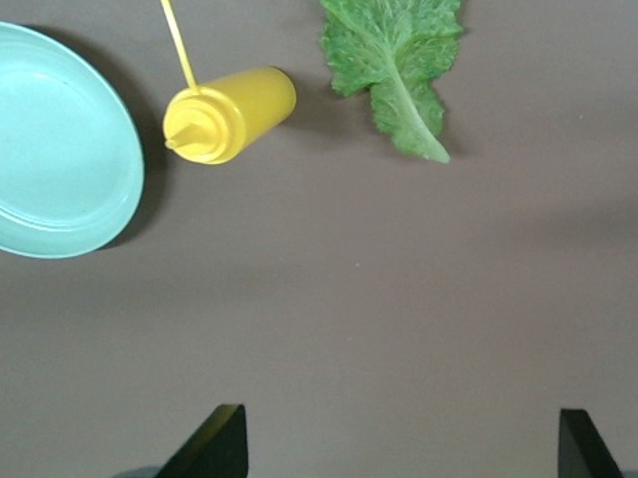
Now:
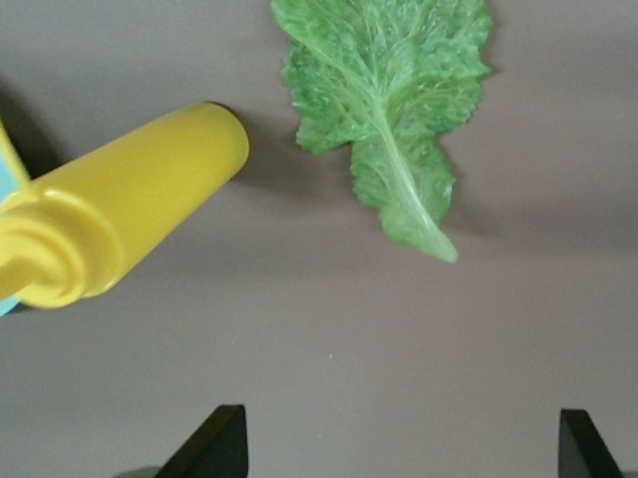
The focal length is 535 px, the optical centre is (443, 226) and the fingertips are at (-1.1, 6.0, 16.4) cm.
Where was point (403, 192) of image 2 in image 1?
[410, 115]
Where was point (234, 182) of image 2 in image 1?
[284, 126]
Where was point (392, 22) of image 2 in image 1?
[395, 0]
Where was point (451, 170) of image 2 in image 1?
[440, 104]
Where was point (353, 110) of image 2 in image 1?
[371, 62]
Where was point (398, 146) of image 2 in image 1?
[404, 84]
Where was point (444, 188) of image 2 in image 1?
[437, 114]
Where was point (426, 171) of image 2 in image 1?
[424, 103]
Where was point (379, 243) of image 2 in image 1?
[391, 163]
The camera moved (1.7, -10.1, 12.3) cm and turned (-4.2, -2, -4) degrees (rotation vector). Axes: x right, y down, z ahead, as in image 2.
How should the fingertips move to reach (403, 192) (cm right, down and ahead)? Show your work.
Same point in image 1: (410, 115)
Lens distortion: small
Without the rotation = (410, 115) rotated by (4.2, 2, 4) degrees = (438, 72)
Parallax in y = 72 - 192 = -120 px
Pixels from centre = 72 - 226 = -154 px
Depth = (focal length * move down - pixels from centre * move ahead) / parallax = (535 * (-10.1) - (-154) * 12.3) / (-120) = (-5403.5 - (-1894.2)) / (-120) = -3509.3 / (-120) = 29.2 cm
Right of the camera = (x - centre x) * depth / focal length = (403 - 443) * 29.2 / 535 = -2.2 cm
Down from the camera = (y - centre y) * depth / focal length = (192 - 226) * 29.2 / 535 = -1.9 cm
Offset = (right, down, depth) - fingertips = (-2.2, -1.9, 29.2) - (-1.1, 6.0, 16.4) = (-1.1, -7.9, 12.8) cm
Between the fingers? no
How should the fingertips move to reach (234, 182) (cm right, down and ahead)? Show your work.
Same point in image 1: (284, 126)
Lens distortion: small
Without the rotation = (284, 126) rotated by (4.2, 2, 4) degrees = (310, 76)
Parallax in y = 76 - 182 = -106 px
Pixels from centre = 76 - 226 = -150 px
Depth = (focal length * move down - pixels from centre * move ahead) / parallax = (535 * (-10.1) - (-150) * 12.3) / (-106) = (-5403.5 - (-1845)) / (-106) = -3558.5 / (-106) = 33.6 cm
Right of the camera = (x - centre x) * depth / focal length = (234 - 443) * 33.6 / 535 = -13.1 cm
Down from the camera = (y - centre y) * depth / focal length = (182 - 226) * 33.6 / 535 = -2.8 cm
Offset = (right, down, depth) - fingertips = (-13.1, -2.8, 33.6) - (-1.1, 6.0, 16.4) = (-12.0, -8.8, 17.2) cm
Between the fingers? no
